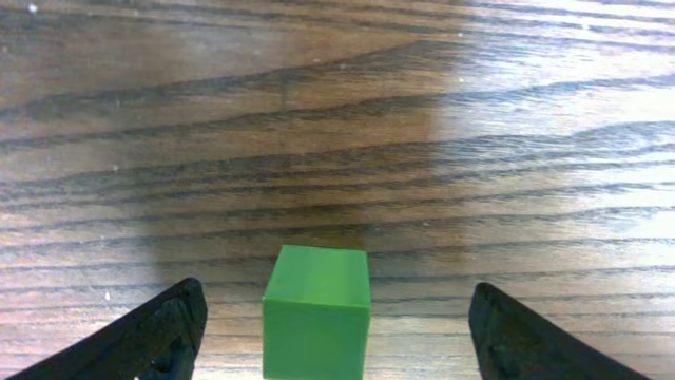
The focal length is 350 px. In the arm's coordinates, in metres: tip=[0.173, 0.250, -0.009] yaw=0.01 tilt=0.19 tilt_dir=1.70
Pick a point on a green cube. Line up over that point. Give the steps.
Green cube: at (317, 312)
Spot straight below the gripper: (336, 299)
Error right in the image ≈ -0.004 m
Error up in the image ≈ 0.007 m, after correcting for the viewing angle (in raw pixels, the point is below the landing spot)
Image right, in the arm's axes = (cos(yaw), sin(yaw)) = (cos(0.01), sin(0.01)) = (1.000, 0.010)
Image up, in the arm's axes = (-sin(yaw), cos(yaw)) = (-0.010, 1.000)
Move = error right * image right + error up * image up = -0.004 * (1.000, 0.010) + 0.007 * (-0.010, 1.000) = (-0.004, 0.007) m
Target = tip + move = (0.173, 0.250) + (-0.004, 0.007) = (0.169, 0.257) m
Distance to move = sqrt((-0.004)^2 + 0.007^2) = 0.008 m
Already lined up (within 0.02 m)? 0.008 < 0.02, so yes
